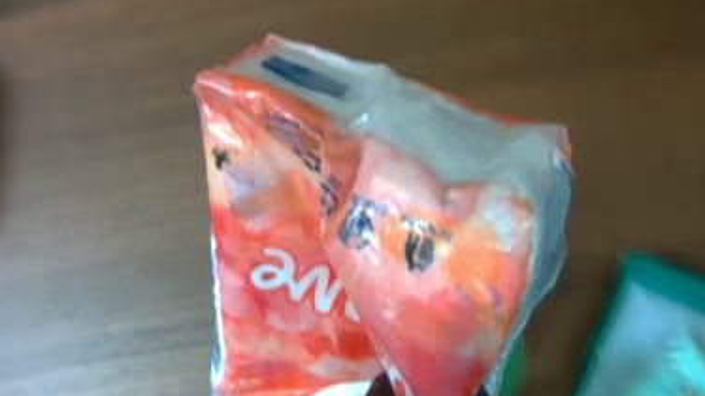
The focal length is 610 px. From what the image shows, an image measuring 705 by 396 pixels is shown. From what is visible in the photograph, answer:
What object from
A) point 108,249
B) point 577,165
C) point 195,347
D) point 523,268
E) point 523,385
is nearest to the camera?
point 523,268

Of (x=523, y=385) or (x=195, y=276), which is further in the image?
(x=195, y=276)

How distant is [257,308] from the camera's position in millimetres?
97

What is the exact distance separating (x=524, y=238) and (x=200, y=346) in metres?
0.287

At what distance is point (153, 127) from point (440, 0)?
0.599 feet

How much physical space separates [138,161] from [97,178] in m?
0.026

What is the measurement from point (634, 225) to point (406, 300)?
25.8 centimetres

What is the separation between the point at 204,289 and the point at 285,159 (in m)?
0.266

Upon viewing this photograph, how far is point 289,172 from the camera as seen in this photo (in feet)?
0.284

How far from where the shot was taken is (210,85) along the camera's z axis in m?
0.088

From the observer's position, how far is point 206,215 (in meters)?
0.349

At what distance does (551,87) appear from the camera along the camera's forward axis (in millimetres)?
323

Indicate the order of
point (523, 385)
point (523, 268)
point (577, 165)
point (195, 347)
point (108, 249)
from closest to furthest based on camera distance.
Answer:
point (523, 268) < point (523, 385) < point (577, 165) < point (195, 347) < point (108, 249)

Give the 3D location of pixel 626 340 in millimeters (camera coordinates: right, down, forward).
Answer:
(128, 67, 273)

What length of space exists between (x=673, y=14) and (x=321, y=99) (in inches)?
12.07

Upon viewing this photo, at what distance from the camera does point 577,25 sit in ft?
1.078

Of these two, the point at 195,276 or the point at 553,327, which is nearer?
the point at 553,327

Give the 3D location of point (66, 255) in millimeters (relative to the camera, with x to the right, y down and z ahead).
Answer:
(-157, 32, 361)

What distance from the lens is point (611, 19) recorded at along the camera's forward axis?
32.5 cm

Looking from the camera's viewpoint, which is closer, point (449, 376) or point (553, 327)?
point (449, 376)

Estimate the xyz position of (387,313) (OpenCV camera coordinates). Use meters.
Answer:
(0.005, 0.014, 0.077)

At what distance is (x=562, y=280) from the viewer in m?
0.296

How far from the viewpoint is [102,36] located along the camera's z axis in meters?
0.396
